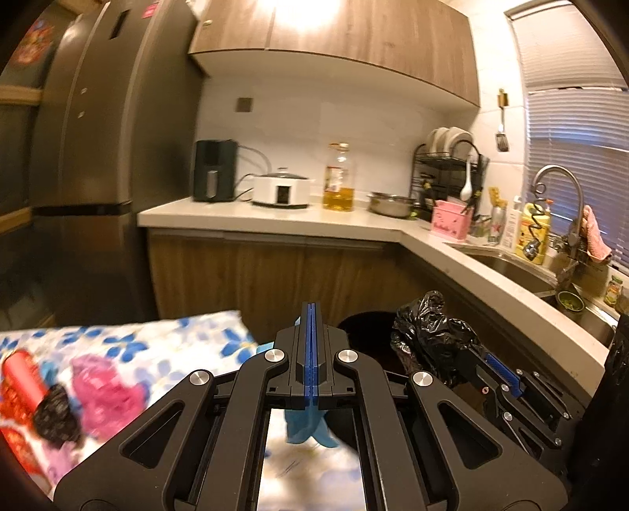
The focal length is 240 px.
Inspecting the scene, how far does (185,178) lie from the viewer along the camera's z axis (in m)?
1.103

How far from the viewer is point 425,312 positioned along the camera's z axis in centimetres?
15.3

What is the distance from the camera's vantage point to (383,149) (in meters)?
1.287

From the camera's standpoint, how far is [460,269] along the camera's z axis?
1.615ft

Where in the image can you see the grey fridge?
(106, 130)

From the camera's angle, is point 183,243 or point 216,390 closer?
point 216,390

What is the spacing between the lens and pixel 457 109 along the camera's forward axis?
3.489 feet

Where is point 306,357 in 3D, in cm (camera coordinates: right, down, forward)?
(-0.2, 4.0, 8.2)

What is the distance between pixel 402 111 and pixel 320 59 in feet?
2.120

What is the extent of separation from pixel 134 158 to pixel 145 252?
365 mm

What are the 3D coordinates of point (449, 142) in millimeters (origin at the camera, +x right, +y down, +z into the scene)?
(678, -526, 949)

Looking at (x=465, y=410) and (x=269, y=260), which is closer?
(x=465, y=410)

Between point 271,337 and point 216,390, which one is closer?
point 216,390

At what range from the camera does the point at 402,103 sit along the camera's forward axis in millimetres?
1203

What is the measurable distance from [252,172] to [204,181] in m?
0.328

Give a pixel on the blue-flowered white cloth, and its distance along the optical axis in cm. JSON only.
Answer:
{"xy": [130, 346], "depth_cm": 31.6}

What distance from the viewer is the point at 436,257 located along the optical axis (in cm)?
59.5

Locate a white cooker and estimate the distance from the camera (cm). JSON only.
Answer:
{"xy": [279, 191], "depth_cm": 97.9}

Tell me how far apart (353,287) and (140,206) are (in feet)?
2.856

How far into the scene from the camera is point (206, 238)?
0.779m
